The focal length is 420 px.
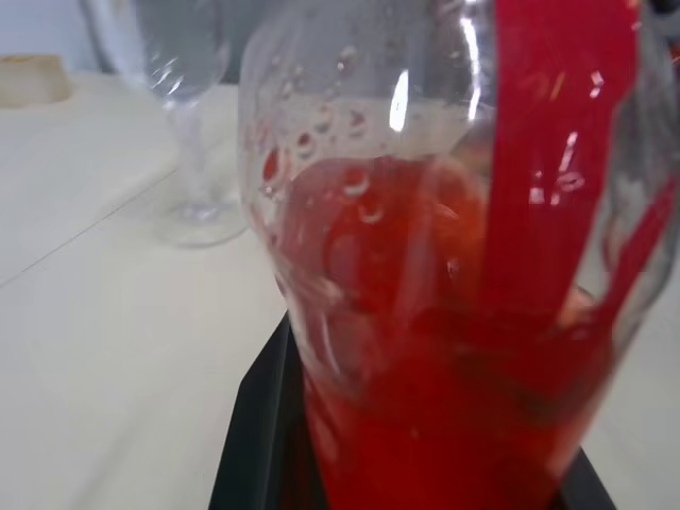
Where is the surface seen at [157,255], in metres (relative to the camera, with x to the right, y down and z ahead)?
(-0.121, -0.001, 0.277)

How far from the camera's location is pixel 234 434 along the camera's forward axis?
0.063 meters

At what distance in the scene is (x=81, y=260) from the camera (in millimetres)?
272

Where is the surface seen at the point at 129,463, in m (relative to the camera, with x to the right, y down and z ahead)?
(-0.082, 0.081, 0.162)

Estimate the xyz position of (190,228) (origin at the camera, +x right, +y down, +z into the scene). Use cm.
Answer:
(-10.7, -2.1, 30.0)

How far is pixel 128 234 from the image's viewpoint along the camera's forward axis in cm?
29.9

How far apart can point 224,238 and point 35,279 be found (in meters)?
0.116

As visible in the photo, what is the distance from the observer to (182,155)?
0.273 m

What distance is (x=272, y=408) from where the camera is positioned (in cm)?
6.4

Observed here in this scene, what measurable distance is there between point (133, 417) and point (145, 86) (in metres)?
0.176

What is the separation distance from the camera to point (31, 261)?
0.270m

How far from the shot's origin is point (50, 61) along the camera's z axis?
1.843ft

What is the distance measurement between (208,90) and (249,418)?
0.736ft

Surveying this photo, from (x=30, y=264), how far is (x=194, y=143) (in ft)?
0.434

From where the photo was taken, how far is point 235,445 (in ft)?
0.199

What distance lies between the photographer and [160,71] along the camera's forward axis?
0.754 feet
